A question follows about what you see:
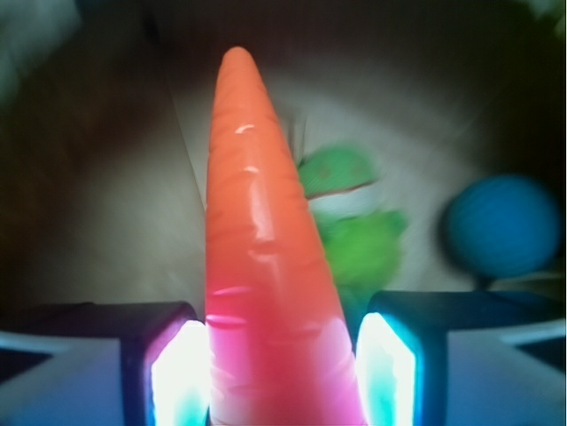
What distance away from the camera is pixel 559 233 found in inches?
3.83

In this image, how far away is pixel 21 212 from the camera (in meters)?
0.12

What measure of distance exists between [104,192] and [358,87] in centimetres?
12.6

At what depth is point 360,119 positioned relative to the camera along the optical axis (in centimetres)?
13.4

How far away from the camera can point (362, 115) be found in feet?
0.44

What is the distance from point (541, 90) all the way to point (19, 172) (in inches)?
8.36

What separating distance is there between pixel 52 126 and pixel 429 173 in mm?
169

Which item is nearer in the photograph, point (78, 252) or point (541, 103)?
point (541, 103)

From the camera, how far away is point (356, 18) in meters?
0.11

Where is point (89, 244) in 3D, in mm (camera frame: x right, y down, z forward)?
(-83, 12, 131)

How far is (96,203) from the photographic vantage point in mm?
133

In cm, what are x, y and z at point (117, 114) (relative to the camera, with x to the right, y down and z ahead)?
(-7.3, -4.9, 13.6)

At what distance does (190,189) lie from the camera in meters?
0.13

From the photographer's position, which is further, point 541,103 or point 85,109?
point 85,109

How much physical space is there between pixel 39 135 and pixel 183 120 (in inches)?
2.42

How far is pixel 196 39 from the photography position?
13.3 centimetres

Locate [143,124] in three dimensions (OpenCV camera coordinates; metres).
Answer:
(-0.060, -0.044, 0.136)

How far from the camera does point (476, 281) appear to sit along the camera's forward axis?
0.423 ft

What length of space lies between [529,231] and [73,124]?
0.19 meters

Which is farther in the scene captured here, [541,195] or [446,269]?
[446,269]

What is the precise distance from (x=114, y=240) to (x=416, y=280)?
138 millimetres
